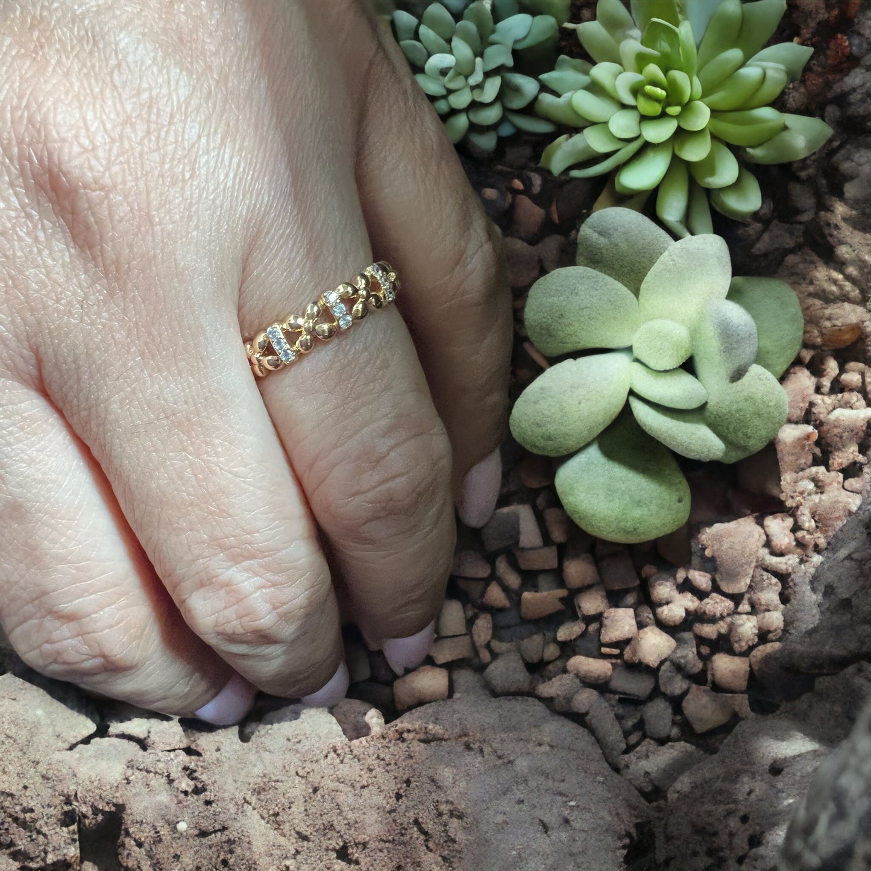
1. How much jaw opening does the green rosette succulent near (651, 370) require? (in cm)
4.2
2. What length does the gold ring near (321, 320) have? (in cm)
2.1
3. Estimate the distance between the camera and the small brown pebble near (421, 687). (in cm)
16.3
